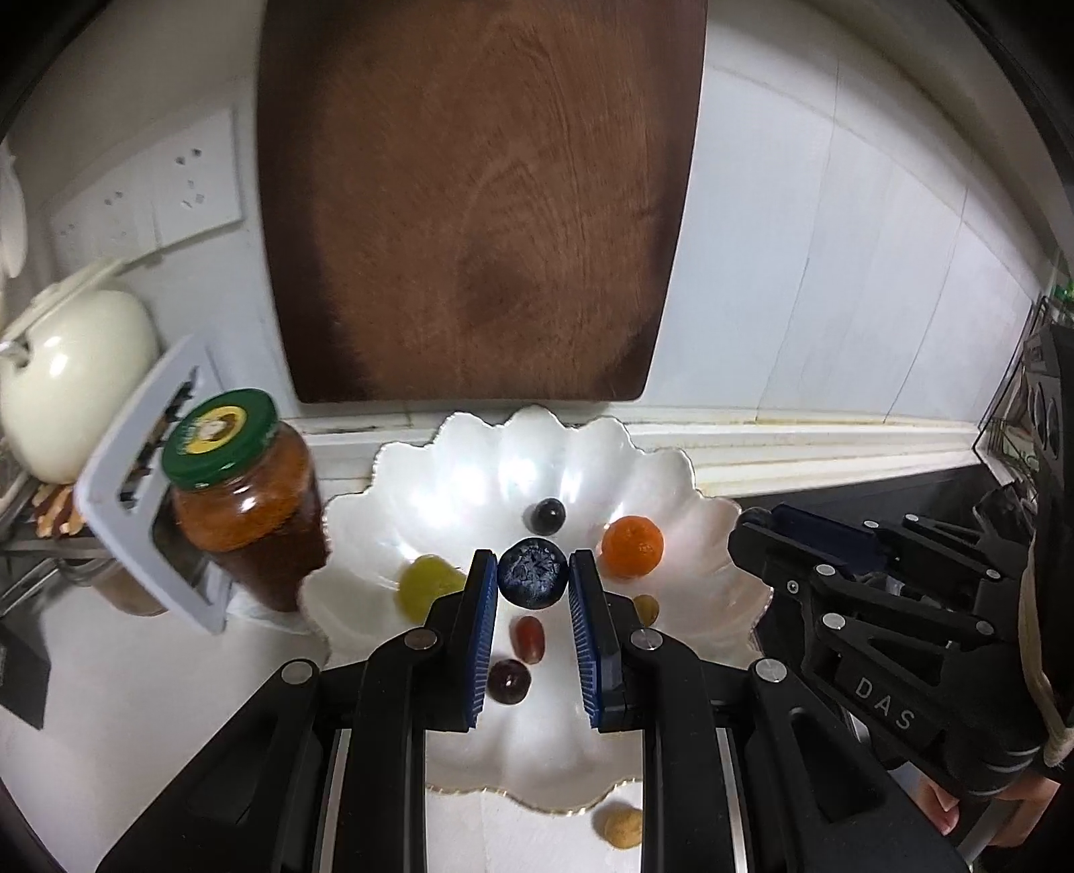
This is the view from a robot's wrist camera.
To bring the wide white bowl @ (712, 538) to the horizontal middle of the image, push it to the left.
direction to move the jar to reach the wide white bowl @ (712, 538), left or right: right
With respect to the jar, the big brown cutting board @ (477, 202) is positioned to the right in the frame.
Horizontal move in the image needed to bring the green fruit @ (430, 585) to the orange @ (633, 546): right.
For the wide white bowl @ (712, 538) versus the dark red grape in the camera frame, the vertical direction is up.
The way the big brown cutting board @ (477, 202) must go, vertically in the frame, to land at the dark red grape is down.
